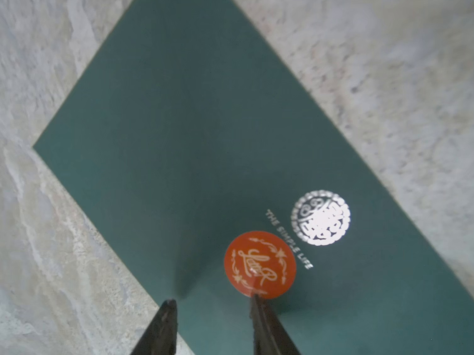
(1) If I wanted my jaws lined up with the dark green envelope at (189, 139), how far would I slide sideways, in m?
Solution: Left: 0.012 m.
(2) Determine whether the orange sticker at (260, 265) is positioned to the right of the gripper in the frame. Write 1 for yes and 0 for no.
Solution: 1
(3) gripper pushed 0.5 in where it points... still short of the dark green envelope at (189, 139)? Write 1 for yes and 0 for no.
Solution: 1
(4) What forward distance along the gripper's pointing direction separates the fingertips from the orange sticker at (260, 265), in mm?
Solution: 9 mm.
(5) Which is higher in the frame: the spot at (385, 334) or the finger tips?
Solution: The finger tips.
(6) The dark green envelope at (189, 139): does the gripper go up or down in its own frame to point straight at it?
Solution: Up.
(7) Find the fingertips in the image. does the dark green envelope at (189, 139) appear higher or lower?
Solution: Higher.
